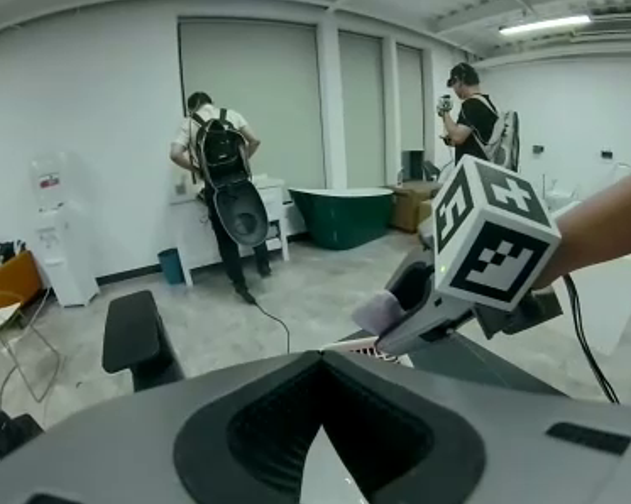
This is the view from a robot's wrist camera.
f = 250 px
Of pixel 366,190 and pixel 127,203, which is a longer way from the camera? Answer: pixel 366,190
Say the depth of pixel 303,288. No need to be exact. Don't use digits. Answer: two hundred four centimetres
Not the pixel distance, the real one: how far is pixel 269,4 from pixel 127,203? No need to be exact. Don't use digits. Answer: two hundred fifty-nine centimetres
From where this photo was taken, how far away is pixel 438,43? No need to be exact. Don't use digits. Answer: three hundred five centimetres
